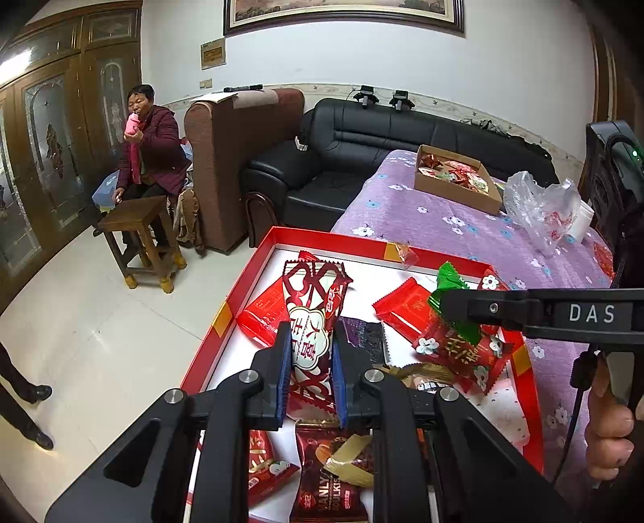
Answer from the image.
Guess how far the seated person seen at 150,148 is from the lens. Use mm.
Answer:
1125 millimeters
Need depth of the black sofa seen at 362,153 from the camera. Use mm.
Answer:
1392 millimeters
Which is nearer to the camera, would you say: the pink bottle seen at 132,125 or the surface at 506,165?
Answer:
The pink bottle seen at 132,125
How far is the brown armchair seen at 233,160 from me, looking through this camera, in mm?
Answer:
1188 millimeters
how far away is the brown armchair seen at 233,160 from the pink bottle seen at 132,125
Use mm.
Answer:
682 millimeters
